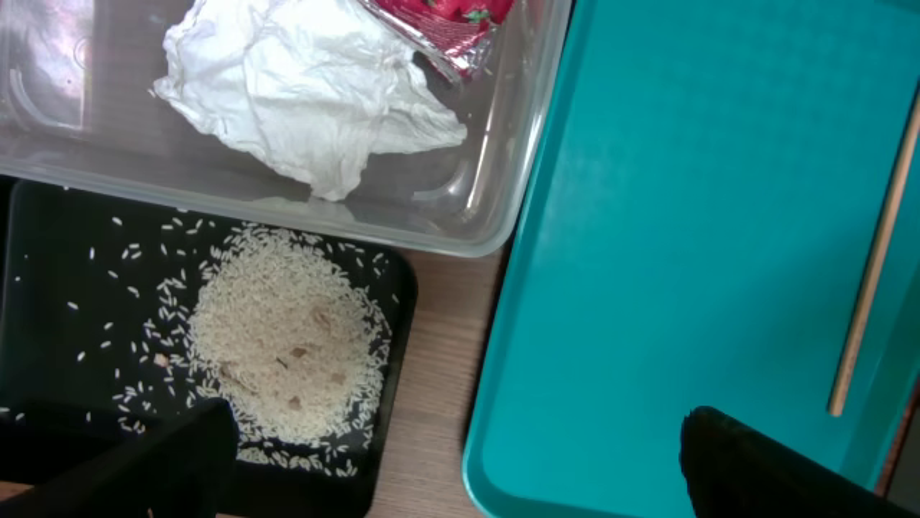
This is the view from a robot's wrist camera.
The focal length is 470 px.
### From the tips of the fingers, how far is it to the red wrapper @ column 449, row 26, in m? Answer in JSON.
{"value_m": 0.229}

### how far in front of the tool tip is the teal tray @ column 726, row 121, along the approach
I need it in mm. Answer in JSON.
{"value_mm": 245}

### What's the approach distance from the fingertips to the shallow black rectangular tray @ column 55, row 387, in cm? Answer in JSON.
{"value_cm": 16.8}

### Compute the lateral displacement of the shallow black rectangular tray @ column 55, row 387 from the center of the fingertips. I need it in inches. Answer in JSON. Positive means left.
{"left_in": 10.7}

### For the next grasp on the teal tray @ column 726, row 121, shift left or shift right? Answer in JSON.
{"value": "right"}

